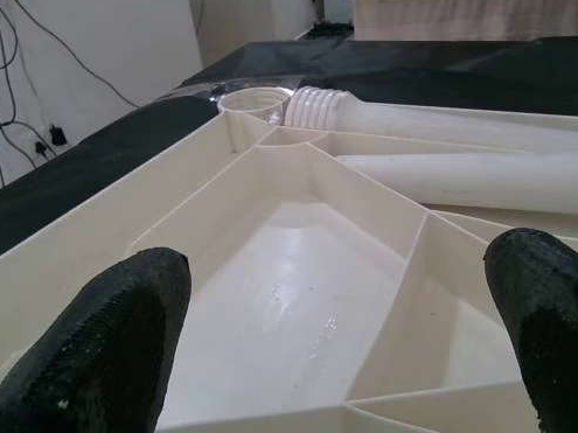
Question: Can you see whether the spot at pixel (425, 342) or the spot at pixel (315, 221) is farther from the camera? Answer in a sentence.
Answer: Measured from the camera, the farther of the spot at pixel (425, 342) and the spot at pixel (315, 221) is the spot at pixel (315, 221).

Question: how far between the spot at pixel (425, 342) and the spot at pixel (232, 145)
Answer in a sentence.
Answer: Measured in 3D, the distance from the spot at pixel (425, 342) to the spot at pixel (232, 145) is 20.9 centimetres.

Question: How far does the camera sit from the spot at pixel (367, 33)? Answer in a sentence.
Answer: As far as I can tell, the spot at pixel (367, 33) is 112.1 centimetres from the camera.

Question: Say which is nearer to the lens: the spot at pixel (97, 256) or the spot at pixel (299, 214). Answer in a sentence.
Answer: From the camera's viewpoint, the closer of the spot at pixel (97, 256) and the spot at pixel (299, 214) is the spot at pixel (97, 256).

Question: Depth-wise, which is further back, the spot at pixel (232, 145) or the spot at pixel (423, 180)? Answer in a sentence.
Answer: Of the pair the spot at pixel (232, 145) and the spot at pixel (423, 180), the one farther out is the spot at pixel (232, 145).

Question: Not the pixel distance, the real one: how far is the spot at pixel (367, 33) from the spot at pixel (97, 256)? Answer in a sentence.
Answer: distance from the spot at pixel (367, 33) to the spot at pixel (97, 256) is roughly 103.1 centimetres

